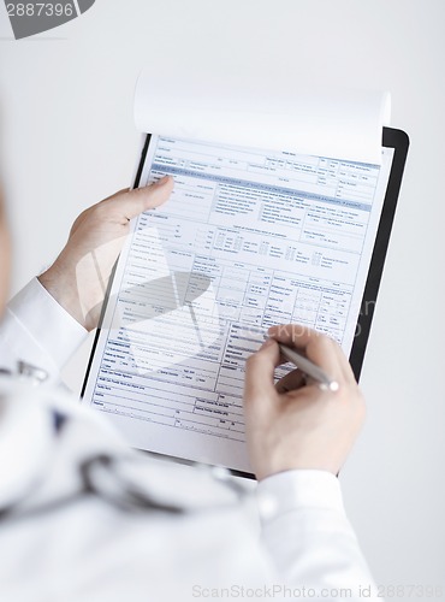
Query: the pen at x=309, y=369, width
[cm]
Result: About 1.0 centimetres.
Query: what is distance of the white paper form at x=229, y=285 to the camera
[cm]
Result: About 90.6 centimetres.
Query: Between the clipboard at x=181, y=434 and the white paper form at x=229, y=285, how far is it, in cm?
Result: About 12.8 centimetres.
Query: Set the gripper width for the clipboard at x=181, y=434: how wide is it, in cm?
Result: About 26.0 centimetres.
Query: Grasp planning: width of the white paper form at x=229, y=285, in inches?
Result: About 8.1 inches.
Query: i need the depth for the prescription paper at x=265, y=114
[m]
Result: About 0.890 metres.
